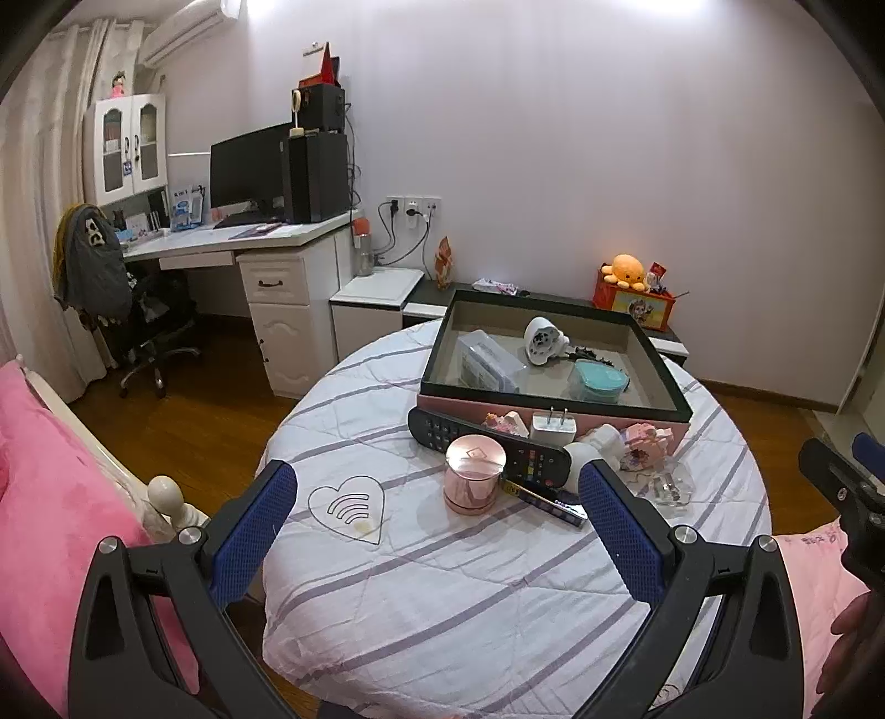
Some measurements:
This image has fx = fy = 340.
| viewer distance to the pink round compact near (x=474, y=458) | 0.24 m |
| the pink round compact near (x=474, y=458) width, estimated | 0.04 m |
